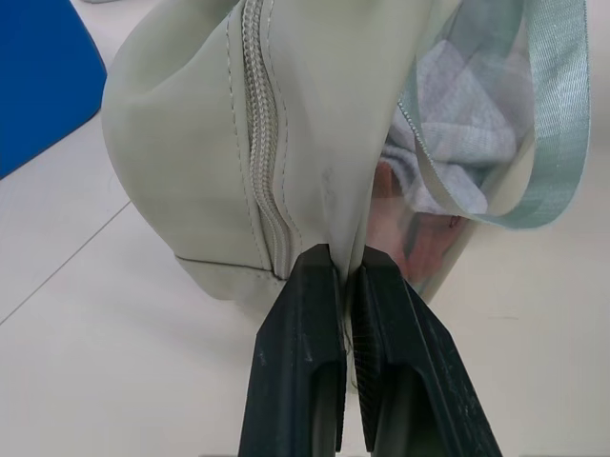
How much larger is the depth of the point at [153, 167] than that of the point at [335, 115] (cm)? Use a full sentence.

Behind the point at [335, 115], at a greater camera distance, sits the point at [153, 167], by 3.2 cm.

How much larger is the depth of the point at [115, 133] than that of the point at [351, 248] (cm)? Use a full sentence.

Behind the point at [351, 248], at a greater camera distance, sits the point at [115, 133], by 2.2 cm.

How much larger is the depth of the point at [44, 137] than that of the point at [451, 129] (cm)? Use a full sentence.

Behind the point at [451, 129], at a greater camera distance, sits the point at [44, 137], by 10.2 cm.

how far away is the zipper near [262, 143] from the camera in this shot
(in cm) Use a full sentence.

The camera sees the zipper near [262, 143] at a depth of 9.6 cm.

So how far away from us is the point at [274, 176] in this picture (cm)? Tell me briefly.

The depth of the point at [274, 176] is 10.2 cm.

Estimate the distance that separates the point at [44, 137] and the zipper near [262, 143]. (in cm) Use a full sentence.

distance from the point at [44, 137] to the zipper near [262, 143] is roughly 28.8 cm

